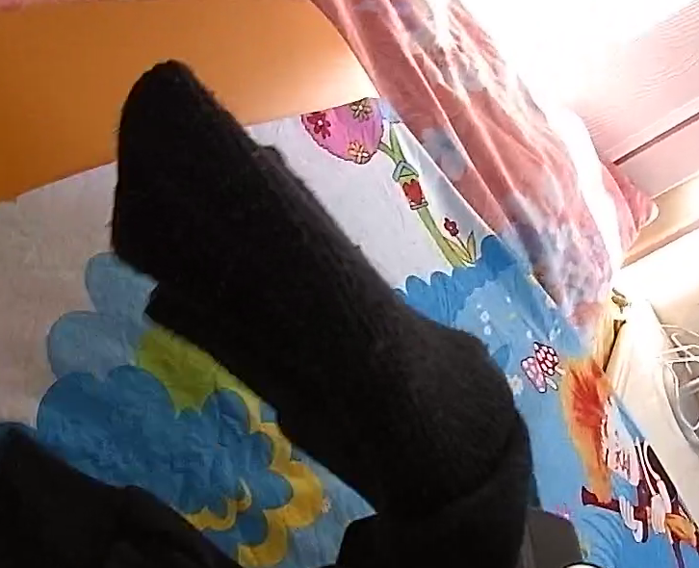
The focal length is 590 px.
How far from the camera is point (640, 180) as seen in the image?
2.600 ft

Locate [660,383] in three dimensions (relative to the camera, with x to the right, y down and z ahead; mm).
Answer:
(433, 137, 744)

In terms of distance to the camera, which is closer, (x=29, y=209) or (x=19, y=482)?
(x=19, y=482)

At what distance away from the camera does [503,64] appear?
0.701 m

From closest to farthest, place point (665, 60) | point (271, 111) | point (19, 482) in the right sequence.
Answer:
1. point (19, 482)
2. point (271, 111)
3. point (665, 60)

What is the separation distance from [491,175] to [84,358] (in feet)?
1.454

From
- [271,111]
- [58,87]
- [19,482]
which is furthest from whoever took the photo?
[271,111]

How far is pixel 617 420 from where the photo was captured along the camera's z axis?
528 millimetres

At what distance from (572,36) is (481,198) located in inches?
15.38

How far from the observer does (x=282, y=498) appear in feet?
0.906

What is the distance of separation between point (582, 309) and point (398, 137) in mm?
264

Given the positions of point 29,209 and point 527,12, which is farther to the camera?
point 527,12

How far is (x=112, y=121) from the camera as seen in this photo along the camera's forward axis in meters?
0.302

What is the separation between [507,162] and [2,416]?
52.5cm

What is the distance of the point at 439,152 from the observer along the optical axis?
550mm

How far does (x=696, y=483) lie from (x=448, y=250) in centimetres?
51.9

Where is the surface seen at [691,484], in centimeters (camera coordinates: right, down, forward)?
(44.9, 26.7, 66.5)

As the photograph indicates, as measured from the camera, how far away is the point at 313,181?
40.3 cm

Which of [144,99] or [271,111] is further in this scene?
[271,111]

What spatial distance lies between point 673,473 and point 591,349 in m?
0.248

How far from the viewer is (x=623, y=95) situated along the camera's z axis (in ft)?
2.484

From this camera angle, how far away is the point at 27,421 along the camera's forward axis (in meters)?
0.212

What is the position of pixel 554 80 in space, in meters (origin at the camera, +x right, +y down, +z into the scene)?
(0.286, -0.302, 0.795)
